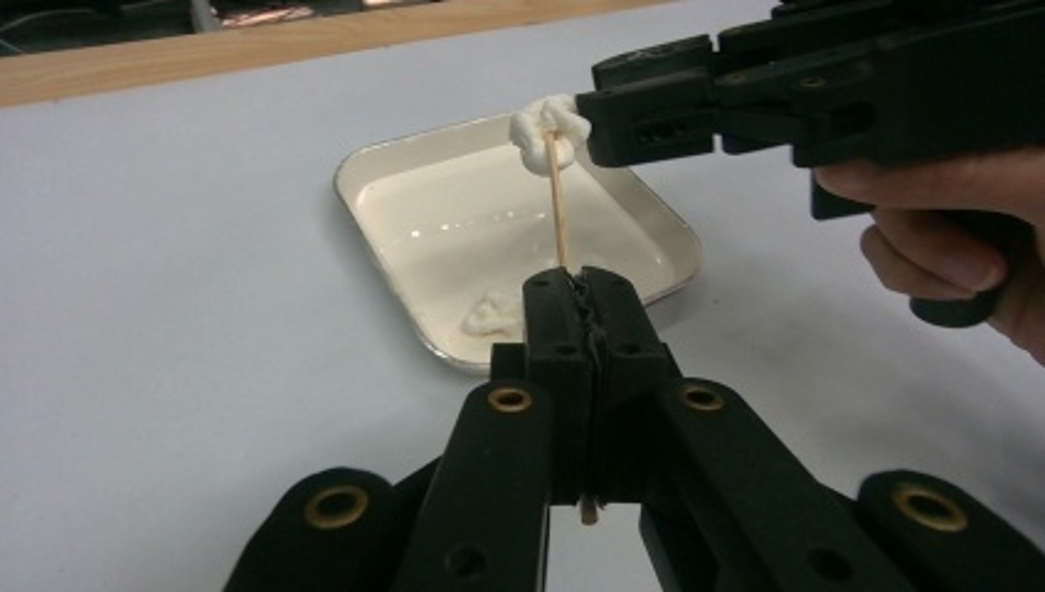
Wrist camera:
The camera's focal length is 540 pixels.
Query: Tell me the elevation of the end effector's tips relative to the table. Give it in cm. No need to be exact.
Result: The fingertips are 11 centimeters off the table.
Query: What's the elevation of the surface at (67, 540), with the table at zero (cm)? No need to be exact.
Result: The surface at (67, 540) is 0 centimeters above the table.
